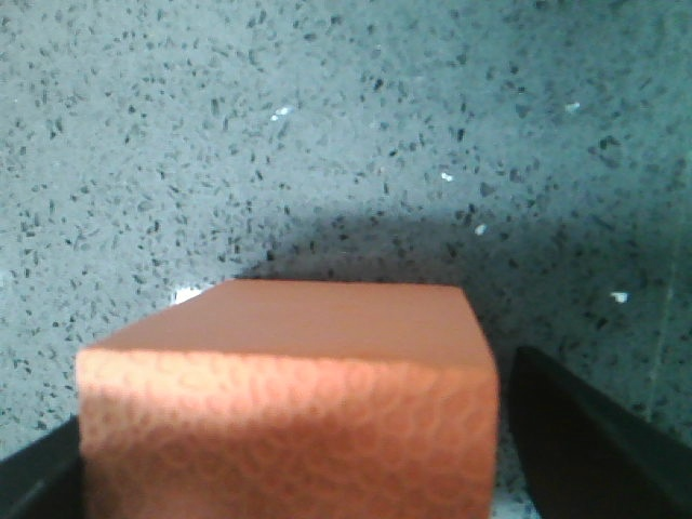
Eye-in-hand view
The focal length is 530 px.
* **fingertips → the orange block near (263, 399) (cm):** 5
